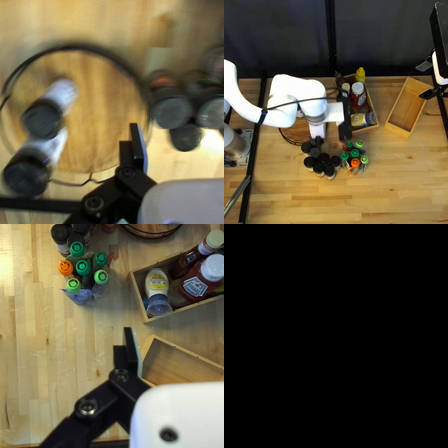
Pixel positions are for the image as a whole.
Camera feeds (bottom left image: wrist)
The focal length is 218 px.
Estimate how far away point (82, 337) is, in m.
0.64
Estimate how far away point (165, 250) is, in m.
0.65
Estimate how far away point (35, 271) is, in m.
0.64
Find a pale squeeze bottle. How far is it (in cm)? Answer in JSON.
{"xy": [156, 283], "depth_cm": 57.1}
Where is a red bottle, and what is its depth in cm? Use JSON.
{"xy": [194, 286], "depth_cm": 52.0}
